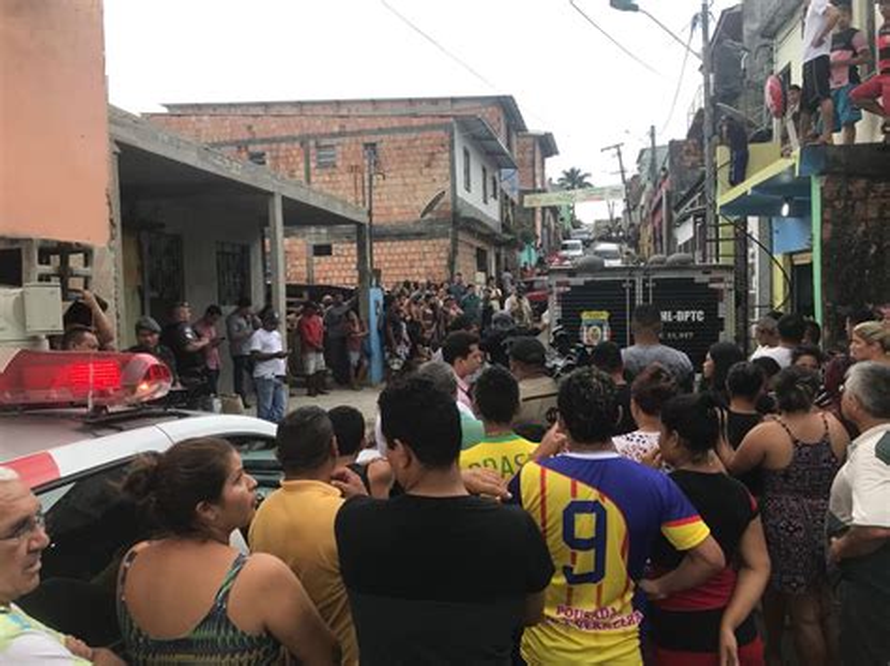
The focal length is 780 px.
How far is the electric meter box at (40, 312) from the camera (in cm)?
291.0
